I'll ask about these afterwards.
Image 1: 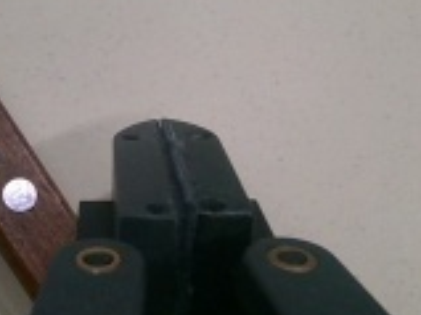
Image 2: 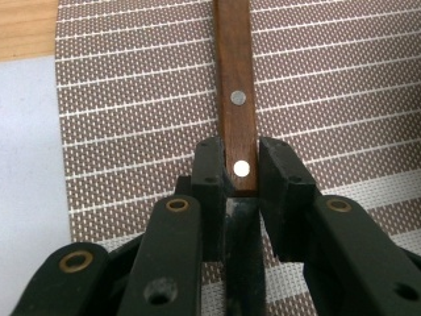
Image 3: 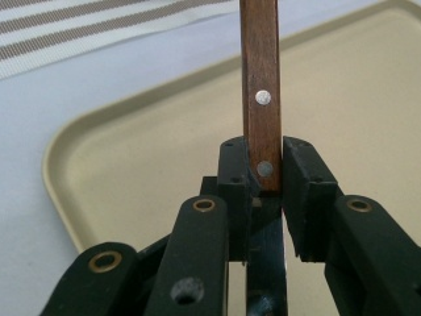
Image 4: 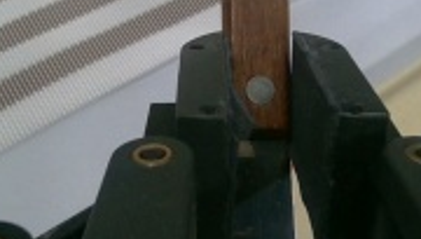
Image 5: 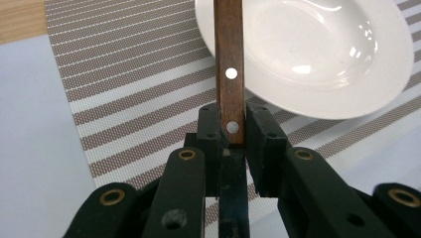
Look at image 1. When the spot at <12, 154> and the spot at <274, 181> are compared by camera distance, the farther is the spot at <274, 181>.
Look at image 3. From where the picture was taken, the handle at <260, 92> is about 102 millimeters away.
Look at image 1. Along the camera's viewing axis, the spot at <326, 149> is 135 millimeters out.
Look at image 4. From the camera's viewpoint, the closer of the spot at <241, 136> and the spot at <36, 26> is the spot at <241, 136>.
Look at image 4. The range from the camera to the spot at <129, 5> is 218 millimeters.
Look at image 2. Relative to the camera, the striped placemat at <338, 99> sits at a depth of 127 millimeters.
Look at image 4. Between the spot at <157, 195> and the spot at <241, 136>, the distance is 36 millimeters.
